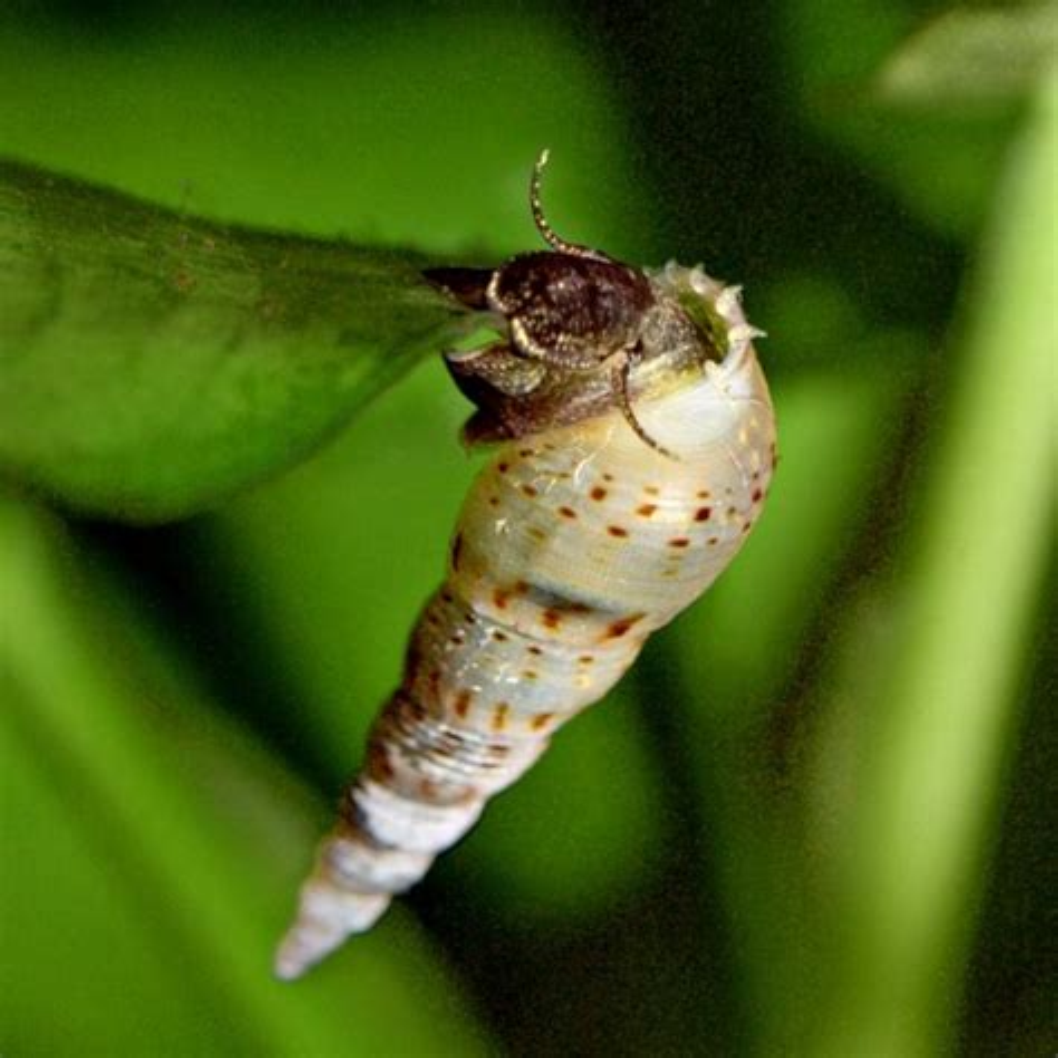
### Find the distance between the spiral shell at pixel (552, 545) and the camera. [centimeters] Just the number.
6.4

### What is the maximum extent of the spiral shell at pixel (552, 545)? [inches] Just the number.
0.8

